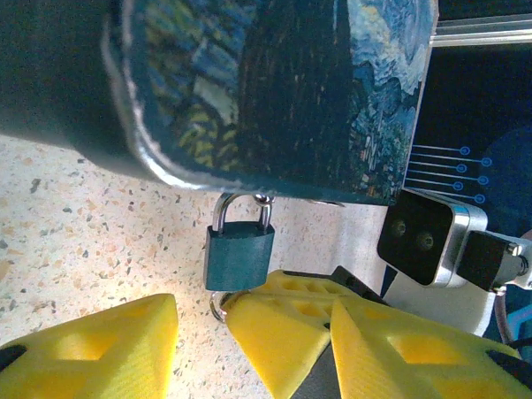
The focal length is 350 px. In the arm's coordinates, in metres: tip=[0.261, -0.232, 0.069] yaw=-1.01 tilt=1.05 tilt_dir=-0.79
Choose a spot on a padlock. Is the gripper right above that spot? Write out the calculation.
Padlock: pixel (238, 246)
Going straight down, the gripper lands at: (111, 257)
Offset right in the image ≈ 0.022 m
Offset up in the image ≈ 0.005 m
Image right, in the arm's axes = (cos(yaw), sin(yaw)) = (cos(-1.01), sin(-1.01)) = (0.532, -0.847)
Image up, in the arm's axes = (-sin(yaw), cos(yaw)) = (0.847, 0.532)
Move = offset right · image right + offset up · image up = 0.022 · (0.532, -0.847) + 0.005 · (0.847, 0.532) = (0.016, -0.016) m
Target = tip + move = (0.261, -0.232) + (0.016, -0.016) = (0.277, -0.248) m
Length of the move = √(0.016² + (-0.016)²) = 0.023 m
Lined up (within 0.02 m)? 0.023 ≥ 0.02, so no
